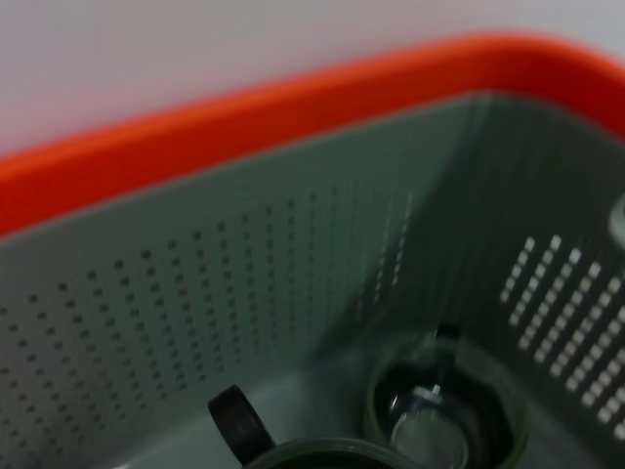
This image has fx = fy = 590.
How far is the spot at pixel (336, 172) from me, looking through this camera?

245 mm

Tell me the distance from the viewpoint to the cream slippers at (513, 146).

I'd need a view that shows the cream slippers, and this one doesn't.

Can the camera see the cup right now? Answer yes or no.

Yes

